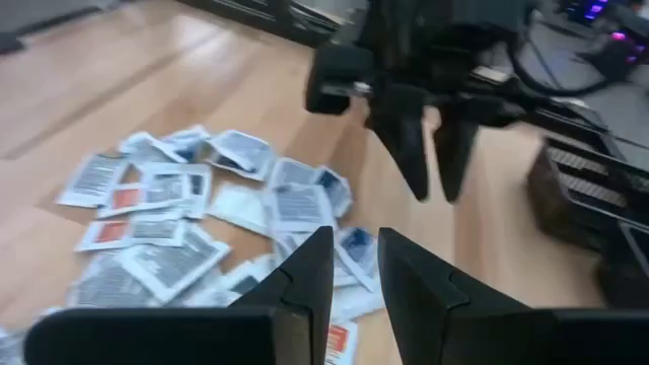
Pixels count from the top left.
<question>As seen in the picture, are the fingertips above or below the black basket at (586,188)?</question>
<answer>below</answer>
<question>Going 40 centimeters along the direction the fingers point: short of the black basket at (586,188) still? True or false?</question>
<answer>false</answer>
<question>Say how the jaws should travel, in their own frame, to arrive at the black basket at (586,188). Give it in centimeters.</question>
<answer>right: 29.3 centimeters; down: 8.3 centimeters; forward: 25.9 centimeters</answer>
